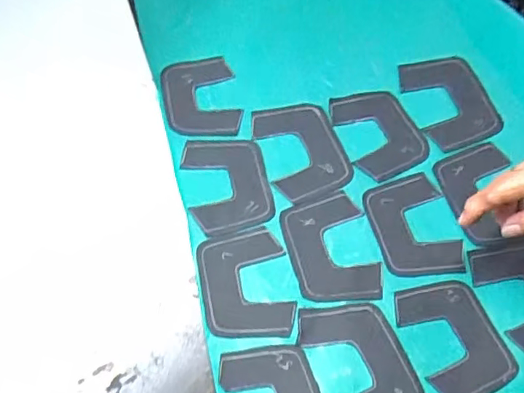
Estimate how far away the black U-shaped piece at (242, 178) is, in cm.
52.8
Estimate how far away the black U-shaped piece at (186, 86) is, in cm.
56.7
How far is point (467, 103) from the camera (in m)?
0.563
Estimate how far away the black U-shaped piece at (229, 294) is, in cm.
48.4
